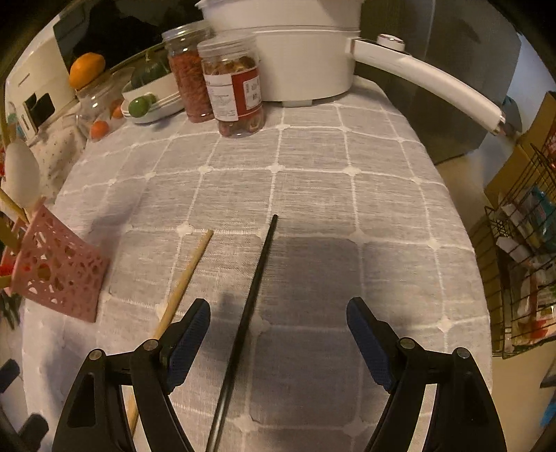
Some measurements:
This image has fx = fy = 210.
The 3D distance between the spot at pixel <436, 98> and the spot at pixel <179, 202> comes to 52 centimetres.
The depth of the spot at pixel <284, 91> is 22 centimetres.
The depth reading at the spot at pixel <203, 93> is 21 centimetres.
